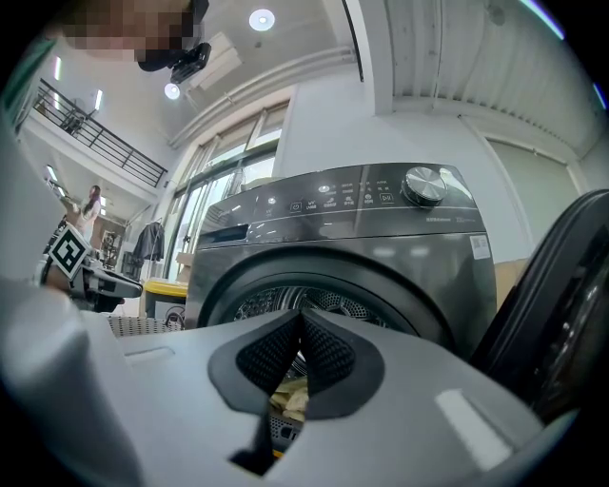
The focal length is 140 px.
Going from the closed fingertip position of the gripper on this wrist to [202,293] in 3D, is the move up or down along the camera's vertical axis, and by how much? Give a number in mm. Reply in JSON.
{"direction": "down", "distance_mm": 58}

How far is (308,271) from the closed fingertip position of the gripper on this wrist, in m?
0.091

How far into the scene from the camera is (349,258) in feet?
0.573

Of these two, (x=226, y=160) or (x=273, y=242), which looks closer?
(x=273, y=242)

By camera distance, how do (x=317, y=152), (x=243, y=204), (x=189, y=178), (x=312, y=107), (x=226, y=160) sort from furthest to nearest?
(x=189, y=178) > (x=226, y=160) > (x=312, y=107) > (x=317, y=152) > (x=243, y=204)

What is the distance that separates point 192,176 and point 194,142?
1.444m

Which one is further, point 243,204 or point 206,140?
point 206,140

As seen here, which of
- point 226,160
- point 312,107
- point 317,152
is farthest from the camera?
point 226,160

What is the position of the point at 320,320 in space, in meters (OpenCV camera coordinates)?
(0.012, 0.053, 0.086)

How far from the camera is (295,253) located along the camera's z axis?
205 millimetres

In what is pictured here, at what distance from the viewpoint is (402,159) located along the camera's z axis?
0.962m

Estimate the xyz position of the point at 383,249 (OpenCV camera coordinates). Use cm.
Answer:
(9.8, 1.2, 15.9)

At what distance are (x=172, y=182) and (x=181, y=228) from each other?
1.787 meters

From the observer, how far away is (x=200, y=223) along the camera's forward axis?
6.969ft

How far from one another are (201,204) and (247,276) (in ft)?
9.191

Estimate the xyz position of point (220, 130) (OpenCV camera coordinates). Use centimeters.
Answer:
(-230.4, -305.3, 313.8)

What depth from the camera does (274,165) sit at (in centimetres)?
143.0

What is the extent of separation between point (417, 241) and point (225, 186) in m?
2.640

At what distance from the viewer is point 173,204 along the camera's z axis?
298.0 centimetres

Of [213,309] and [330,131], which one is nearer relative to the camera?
[213,309]

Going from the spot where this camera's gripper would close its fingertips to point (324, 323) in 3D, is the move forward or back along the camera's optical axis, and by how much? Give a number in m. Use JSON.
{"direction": "back", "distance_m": 0.024}

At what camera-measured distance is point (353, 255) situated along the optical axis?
0.170m

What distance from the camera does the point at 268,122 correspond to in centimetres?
250.7

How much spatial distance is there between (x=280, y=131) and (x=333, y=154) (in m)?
1.634

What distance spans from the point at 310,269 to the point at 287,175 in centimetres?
130.8

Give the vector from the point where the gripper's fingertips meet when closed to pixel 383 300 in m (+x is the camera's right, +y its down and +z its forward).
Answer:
(0.102, 0.019, 0.044)

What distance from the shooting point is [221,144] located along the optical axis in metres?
3.021
